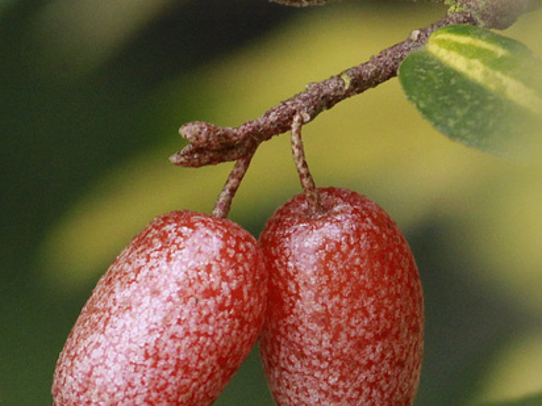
the brown branch at pixel (301, 104) actual length: 20 mm
